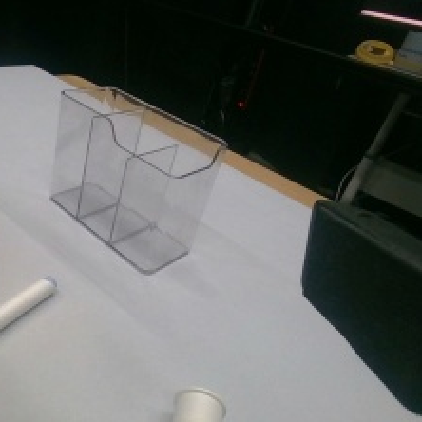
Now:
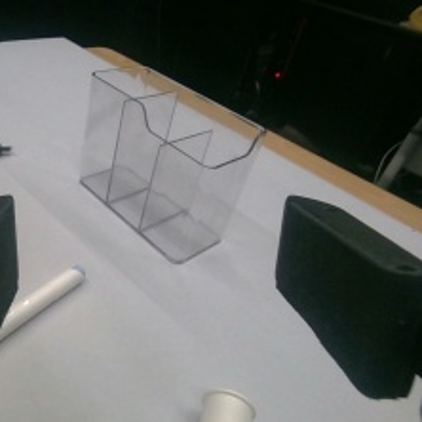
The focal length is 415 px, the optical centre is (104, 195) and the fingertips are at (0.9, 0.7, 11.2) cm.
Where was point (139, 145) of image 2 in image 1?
[108, 159]
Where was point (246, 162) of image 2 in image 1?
[209, 174]
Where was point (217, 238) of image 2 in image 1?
[185, 249]
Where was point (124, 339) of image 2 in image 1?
[96, 346]
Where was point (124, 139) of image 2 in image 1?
[93, 154]
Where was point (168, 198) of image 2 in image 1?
[136, 213]
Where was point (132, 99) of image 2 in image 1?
[100, 116]
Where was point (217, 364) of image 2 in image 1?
[189, 367]
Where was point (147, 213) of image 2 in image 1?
[116, 227]
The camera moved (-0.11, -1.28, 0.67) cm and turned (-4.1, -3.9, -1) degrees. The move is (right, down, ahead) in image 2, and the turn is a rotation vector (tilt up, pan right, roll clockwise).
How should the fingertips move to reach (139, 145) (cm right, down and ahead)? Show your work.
In image 1: (108, 159)
Lens distortion: small
With the camera's turn undone = (108, 159) rotated by (4.1, 3.9, 1) degrees = (137, 129)
Shift in y = 129 - 145 = -16 px
Pixels from centre = 129 - 195 = -66 px
Depth = (focal length × move down - pixels from centre × move ahead) / shift = (415 × (-1.28) - (-66) × 0.67) / (-16) = (-531.2 - (-44.22)) / (-16) = -486.98 / (-16) = 30.4 cm
Right of the camera = (x - centre x) × depth / focal length = (139 - 104) × 30.4 / 415 = 2.6 cm
Down from the camera = (y - centre y) × depth / focal length = (145 - 195) × 30.4 / 415 = -3.7 cm
Offset = (right, down, depth) - fingertips = (2.6, -3.7, 30.4) - (0.9, 0.7, 11.2) = (1.7, -4.4, 19.2) cm
Would closing now pinch that exact spot? no
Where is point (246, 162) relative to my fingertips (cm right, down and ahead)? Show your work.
In image 1: (209, 174)
Lens distortion: small
With the camera's turn undone = (209, 174) rotated by (4.1, 3.9, 1) degrees = (241, 145)
Shift in y = 145 - 162 = -17 px
Pixels from centre = 145 - 195 = -50 px
Depth = (focal length × move down - pixels from centre × move ahead) / shift = (415 × (-1.28) - (-50) × 0.67) / (-17) = (-531.2 - (-33.5)) / (-17) = -497.7 / (-17) = 29.3 cm
Right of the camera = (x - centre x) × depth / focal length = (246 - 104) × 29.3 / 415 = 10.0 cm
Down from the camera = (y - centre y) × depth / focal length = (162 - 195) × 29.3 / 415 = -2.3 cm
Offset = (right, down, depth) - fingertips = (10.0, -2.3, 29.3) - (0.9, 0.7, 11.2) = (9.1, -3.0, 18.1) cm
Would closing now pinch that exact spot? no
